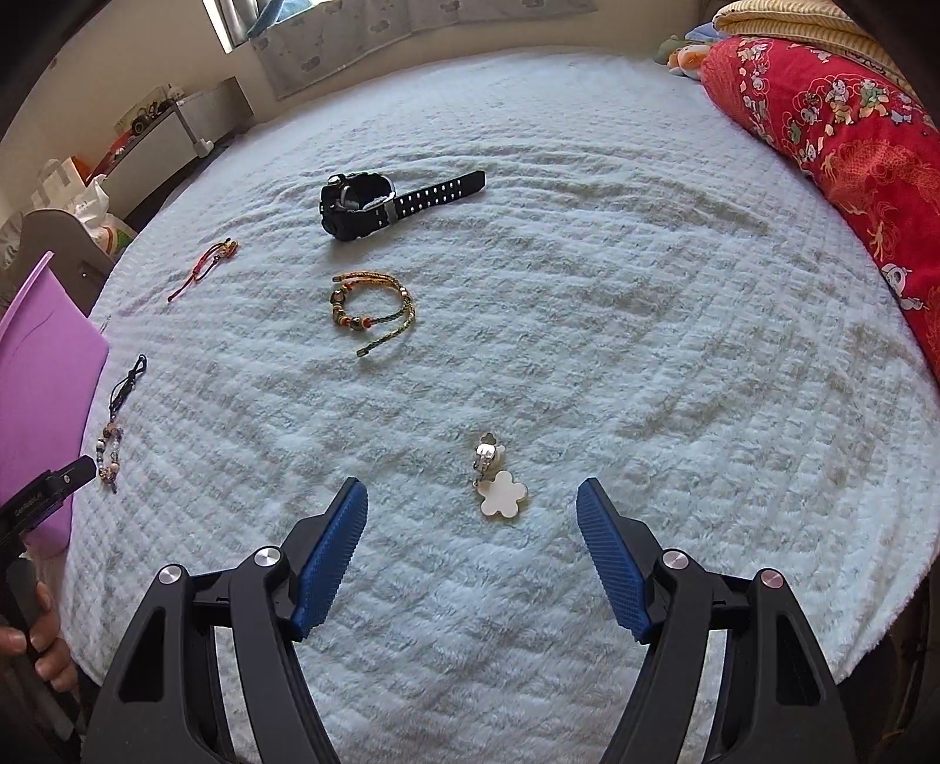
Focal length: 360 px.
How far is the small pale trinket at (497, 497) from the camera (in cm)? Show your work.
Actual size: about 2.0 cm
Opposite edges: (481, 506), (525, 485)
Apparent size = sqrt((525 - 481)^2 + (506 - 485)^2) = 49 px
Distance = focal length * actual size / apparent size = 360 * 2.0 / 49 = 14.7 cm
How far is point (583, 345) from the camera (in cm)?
17.4
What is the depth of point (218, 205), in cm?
42.8
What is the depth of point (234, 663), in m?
0.119
